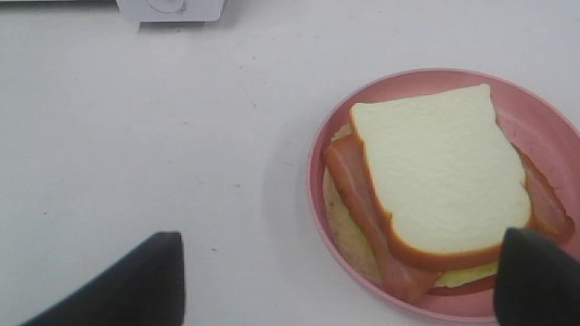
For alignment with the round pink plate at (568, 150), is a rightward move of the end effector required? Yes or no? yes
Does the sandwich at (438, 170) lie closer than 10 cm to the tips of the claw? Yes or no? no
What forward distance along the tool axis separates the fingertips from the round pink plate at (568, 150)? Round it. about 27 cm
